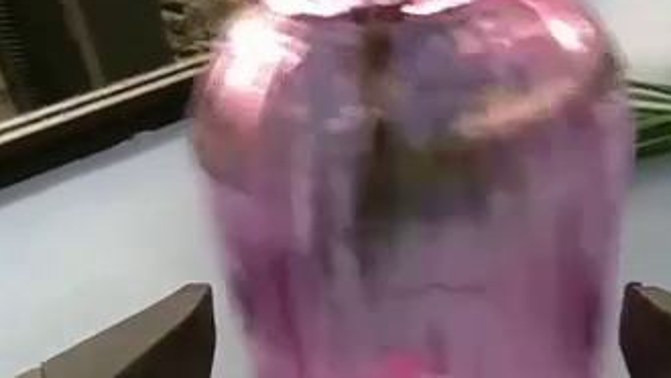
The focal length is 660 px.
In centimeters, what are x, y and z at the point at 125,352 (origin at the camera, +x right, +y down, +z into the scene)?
(-2.5, 2.0, 7.9)

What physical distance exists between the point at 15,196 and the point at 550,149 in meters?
0.234

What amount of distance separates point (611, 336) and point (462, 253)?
3.88 inches

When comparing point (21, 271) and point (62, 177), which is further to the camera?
point (62, 177)

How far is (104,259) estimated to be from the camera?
0.715 feet

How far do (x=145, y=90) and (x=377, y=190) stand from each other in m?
0.234

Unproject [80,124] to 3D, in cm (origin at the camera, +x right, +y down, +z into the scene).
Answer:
(-10.7, -2.7, 28.1)

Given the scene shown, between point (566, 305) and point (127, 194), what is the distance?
0.194 meters

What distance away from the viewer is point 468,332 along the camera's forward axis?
9.0cm

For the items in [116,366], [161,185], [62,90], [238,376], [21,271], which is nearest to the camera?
[116,366]

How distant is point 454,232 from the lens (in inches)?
3.27

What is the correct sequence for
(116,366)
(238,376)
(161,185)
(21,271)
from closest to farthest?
(116,366) < (238,376) < (21,271) < (161,185)

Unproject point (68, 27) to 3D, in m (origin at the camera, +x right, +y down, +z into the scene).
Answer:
(-0.445, -0.269, 1.115)

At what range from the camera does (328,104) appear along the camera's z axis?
82 mm

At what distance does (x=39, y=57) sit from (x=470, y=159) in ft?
3.822

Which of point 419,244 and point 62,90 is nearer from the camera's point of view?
point 419,244

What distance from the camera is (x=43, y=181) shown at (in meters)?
0.267

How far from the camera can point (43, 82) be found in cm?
113.4

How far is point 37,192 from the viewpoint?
26.1 cm

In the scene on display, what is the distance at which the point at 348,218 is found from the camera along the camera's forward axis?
8.4 cm

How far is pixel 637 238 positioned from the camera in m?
0.191

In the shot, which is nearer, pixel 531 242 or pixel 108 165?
pixel 531 242
